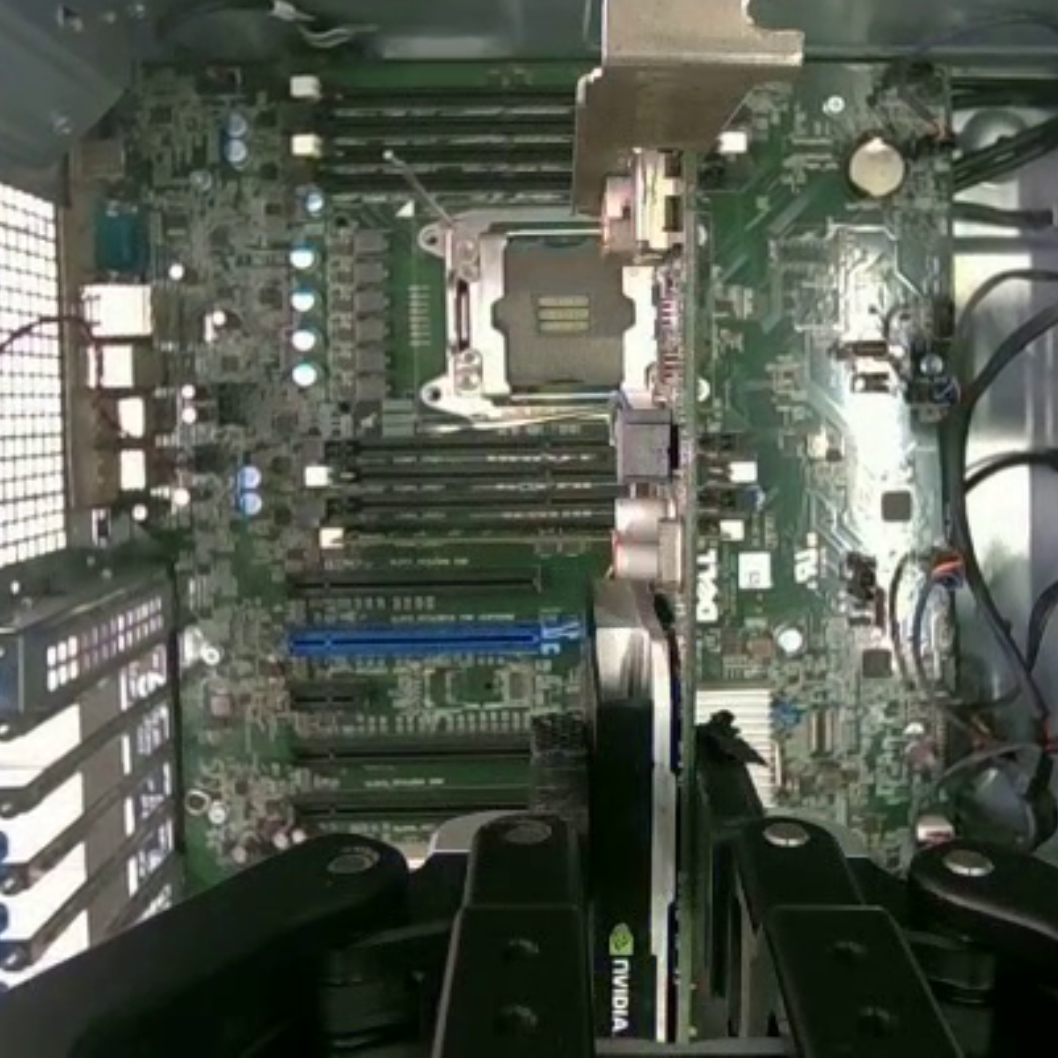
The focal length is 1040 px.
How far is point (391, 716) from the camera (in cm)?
37.8
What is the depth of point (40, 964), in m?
0.27
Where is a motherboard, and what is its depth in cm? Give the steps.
Location: (373, 476)
Endpoints: (126, 476), (933, 461)
Size in the image = √((933 - 126)² + (476 - 461)²) = 807 px
Actual size ≈ 28.7 cm
Depth = focal length × actual size / size in the image = 1040 × 28.7 / 807 = 37.0 cm
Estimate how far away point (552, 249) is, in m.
0.37
